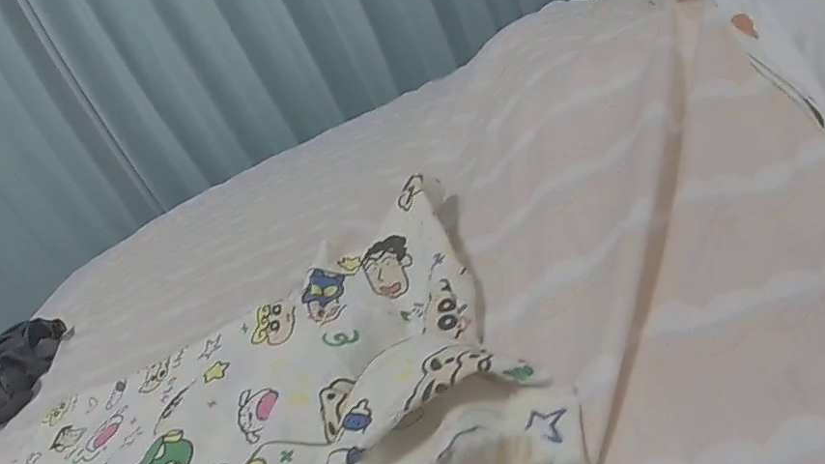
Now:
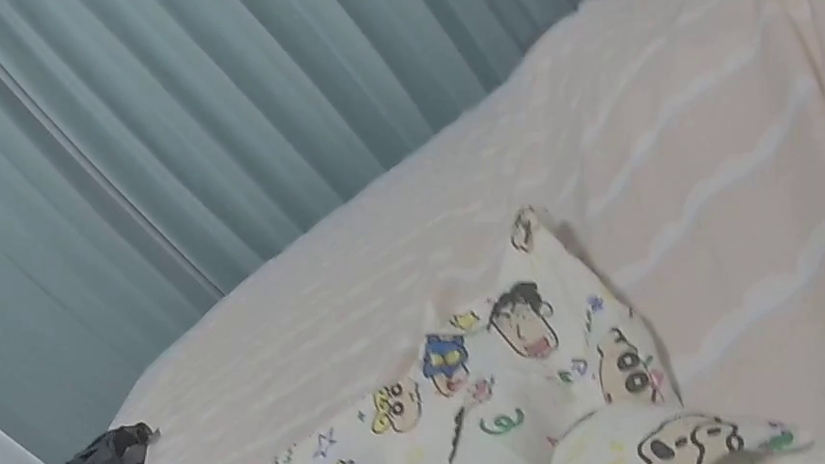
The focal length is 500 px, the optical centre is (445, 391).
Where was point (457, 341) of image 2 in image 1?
[338, 279]
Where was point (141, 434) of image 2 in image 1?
[56, 329]
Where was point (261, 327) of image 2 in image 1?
[188, 246]
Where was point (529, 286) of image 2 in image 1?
[400, 240]
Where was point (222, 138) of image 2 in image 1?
[192, 57]
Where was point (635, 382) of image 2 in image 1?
[446, 322]
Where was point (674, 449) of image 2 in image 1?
[443, 364]
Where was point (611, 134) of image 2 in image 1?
[508, 126]
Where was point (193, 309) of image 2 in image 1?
[130, 221]
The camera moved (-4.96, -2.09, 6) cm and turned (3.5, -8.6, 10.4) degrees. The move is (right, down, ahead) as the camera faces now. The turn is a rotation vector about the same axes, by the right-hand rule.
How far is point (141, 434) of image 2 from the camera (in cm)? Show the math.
In image 1: (56, 329)
Lens distortion: too large to triangulate
Depth ≈ 83.3 cm
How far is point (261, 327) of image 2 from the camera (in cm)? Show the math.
In image 1: (188, 246)
Lens distortion: too large to triangulate
Depth ≈ 87.8 cm
